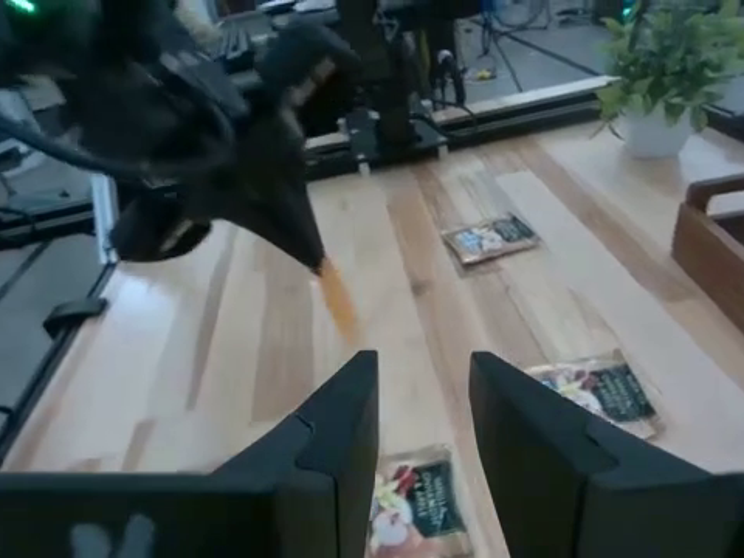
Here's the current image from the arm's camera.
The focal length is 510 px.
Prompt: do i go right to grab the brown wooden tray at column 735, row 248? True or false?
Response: True

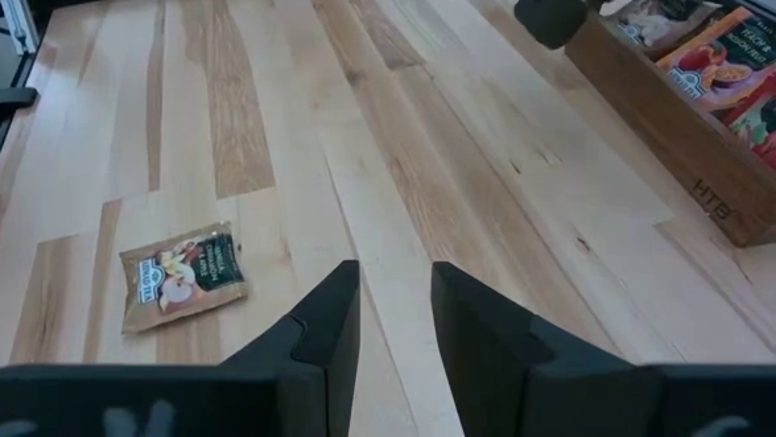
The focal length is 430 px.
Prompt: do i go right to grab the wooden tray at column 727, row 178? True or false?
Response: True

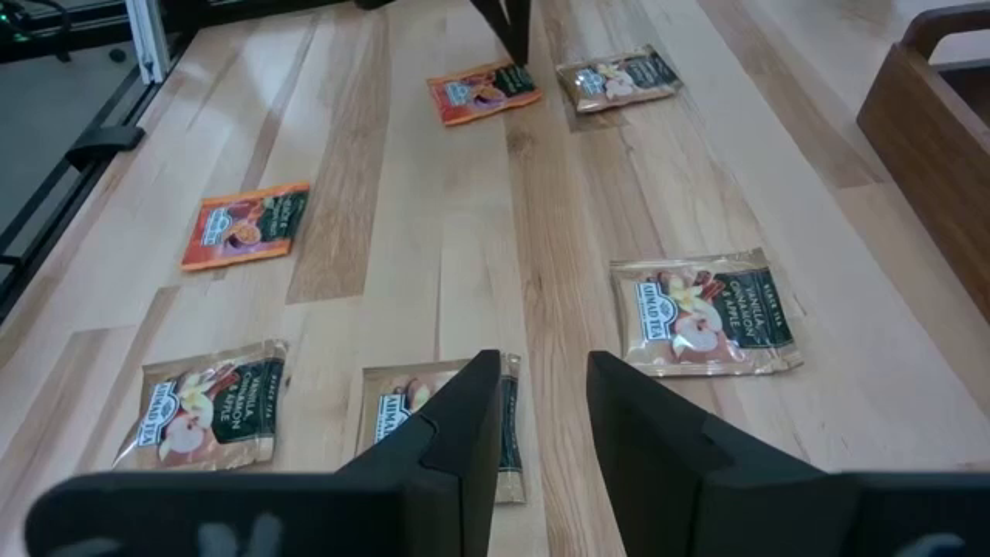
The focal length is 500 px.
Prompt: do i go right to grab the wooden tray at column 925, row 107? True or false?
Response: True

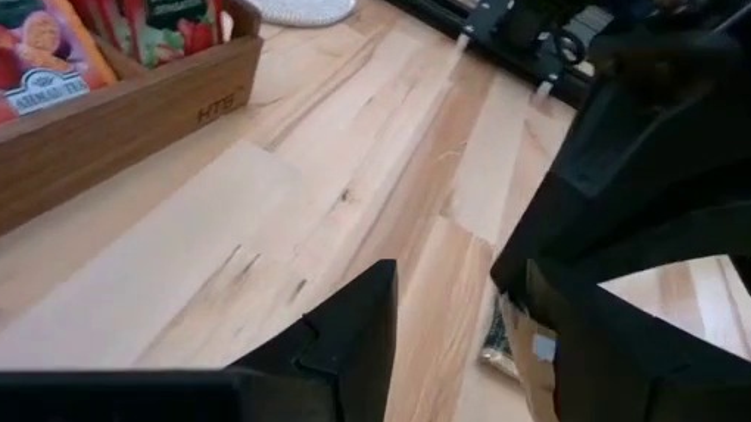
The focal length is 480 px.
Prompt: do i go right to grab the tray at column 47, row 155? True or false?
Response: False

